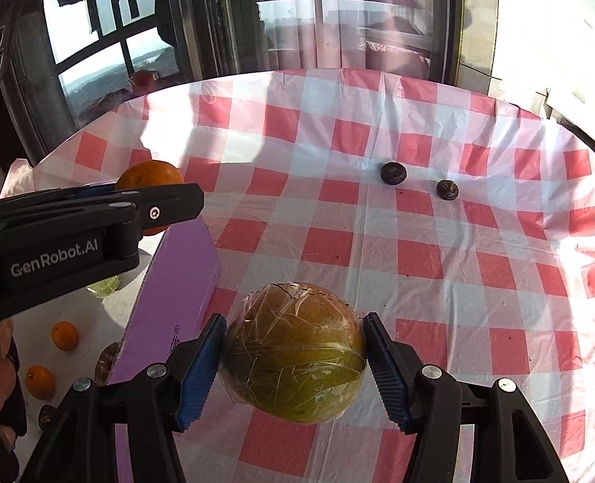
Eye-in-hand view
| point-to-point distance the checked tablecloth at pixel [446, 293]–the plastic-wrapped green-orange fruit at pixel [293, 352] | 10 inches. |
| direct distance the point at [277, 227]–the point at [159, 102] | 12 inches. |
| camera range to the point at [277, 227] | 14 inches. |
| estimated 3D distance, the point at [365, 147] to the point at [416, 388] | 16 inches. |
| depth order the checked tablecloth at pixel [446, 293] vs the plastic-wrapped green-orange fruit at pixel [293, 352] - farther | The checked tablecloth. |
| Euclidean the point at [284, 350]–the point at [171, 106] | 18 inches. |
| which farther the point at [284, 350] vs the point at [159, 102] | The point at [159, 102]. |
